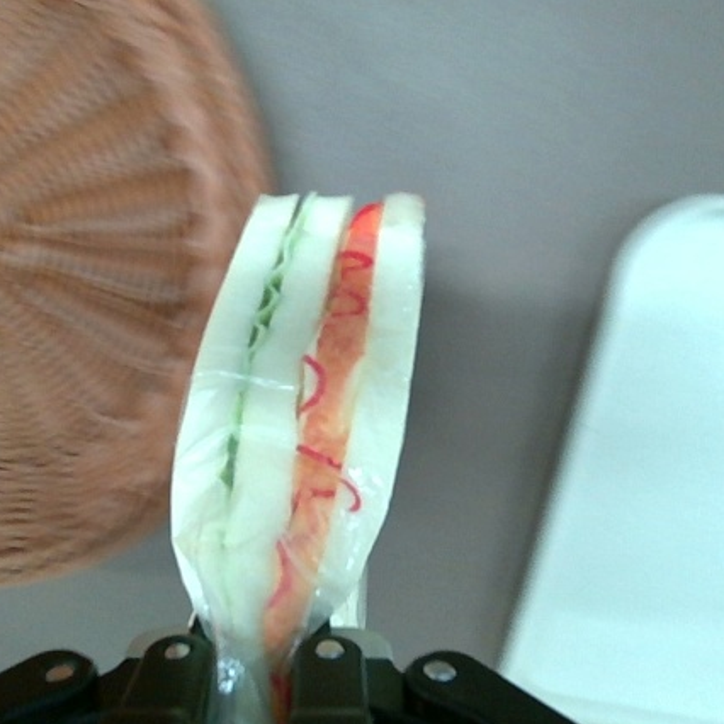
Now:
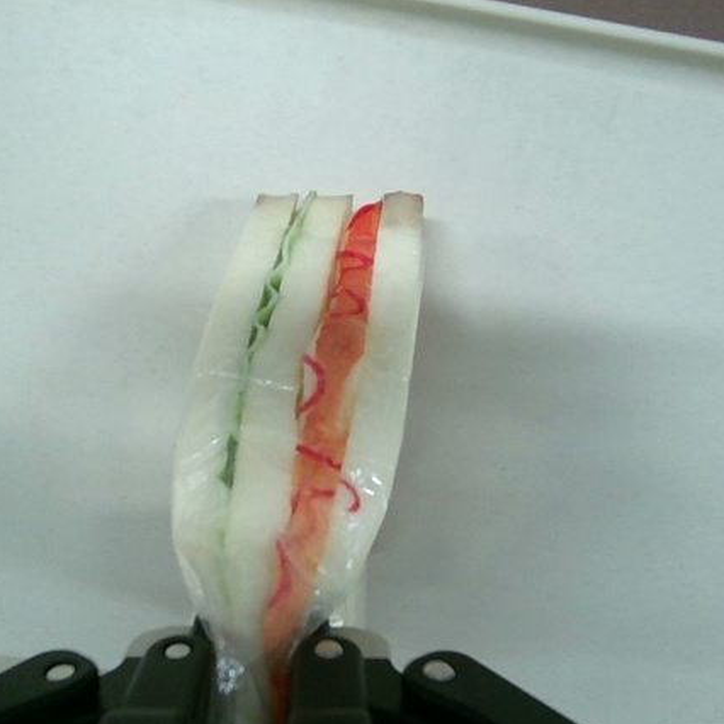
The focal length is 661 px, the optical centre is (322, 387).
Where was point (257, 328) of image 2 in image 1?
moved
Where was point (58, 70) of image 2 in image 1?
out of view
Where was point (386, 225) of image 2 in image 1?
moved
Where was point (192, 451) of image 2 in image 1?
moved
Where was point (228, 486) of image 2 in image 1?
moved
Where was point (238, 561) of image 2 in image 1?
moved
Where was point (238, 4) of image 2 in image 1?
out of view
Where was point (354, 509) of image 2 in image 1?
moved
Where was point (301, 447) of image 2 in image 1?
moved
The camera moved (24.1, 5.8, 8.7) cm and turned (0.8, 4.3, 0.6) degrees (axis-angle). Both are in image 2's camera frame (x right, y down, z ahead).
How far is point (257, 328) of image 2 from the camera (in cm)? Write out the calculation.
Same point in image 1: it moved, so can't triangulate
Estimated depth ≈ 14.7 cm
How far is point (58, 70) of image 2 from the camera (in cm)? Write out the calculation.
Same point in image 1: out of view, so can't triangulate
Estimated depth ≈ 19.4 cm
